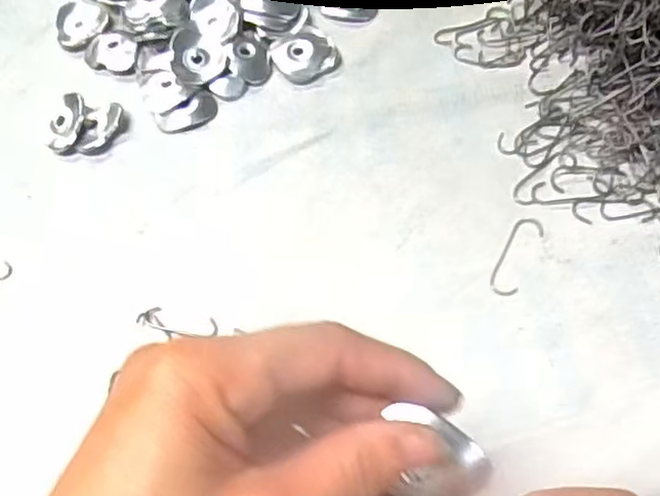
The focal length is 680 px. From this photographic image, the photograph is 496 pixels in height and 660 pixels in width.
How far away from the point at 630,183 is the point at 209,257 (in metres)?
0.234

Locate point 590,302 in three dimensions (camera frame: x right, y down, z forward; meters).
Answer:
(0.134, 0.028, 0.349)

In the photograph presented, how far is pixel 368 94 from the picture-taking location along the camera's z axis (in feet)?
1.327

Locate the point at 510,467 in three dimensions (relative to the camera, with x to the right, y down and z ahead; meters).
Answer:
(0.084, 0.102, 0.316)

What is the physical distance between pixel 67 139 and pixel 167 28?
0.297 ft

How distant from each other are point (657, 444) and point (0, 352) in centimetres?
32.5

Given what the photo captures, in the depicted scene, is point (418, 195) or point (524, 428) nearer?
point (524, 428)

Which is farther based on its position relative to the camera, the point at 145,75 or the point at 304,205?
the point at 145,75

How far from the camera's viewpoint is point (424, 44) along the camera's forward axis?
424 mm

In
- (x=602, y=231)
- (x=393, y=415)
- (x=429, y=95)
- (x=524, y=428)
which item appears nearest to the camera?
(x=393, y=415)

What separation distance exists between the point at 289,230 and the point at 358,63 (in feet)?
0.393

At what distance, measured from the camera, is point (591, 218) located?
0.370 meters

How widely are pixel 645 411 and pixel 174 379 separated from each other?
0.822 ft

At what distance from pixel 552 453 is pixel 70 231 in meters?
0.276

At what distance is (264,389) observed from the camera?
170 mm

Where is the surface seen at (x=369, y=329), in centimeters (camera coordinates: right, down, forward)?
(2.0, 4.1, 34.3)

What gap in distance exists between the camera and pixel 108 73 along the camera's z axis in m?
0.420

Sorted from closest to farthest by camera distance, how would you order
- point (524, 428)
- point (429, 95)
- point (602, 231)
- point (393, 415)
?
point (393, 415), point (524, 428), point (602, 231), point (429, 95)

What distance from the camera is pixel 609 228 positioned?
1.204 feet

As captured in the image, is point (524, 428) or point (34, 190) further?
point (34, 190)

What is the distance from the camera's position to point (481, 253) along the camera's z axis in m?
0.365

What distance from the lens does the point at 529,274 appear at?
35.8cm

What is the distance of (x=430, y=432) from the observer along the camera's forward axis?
0.185 metres
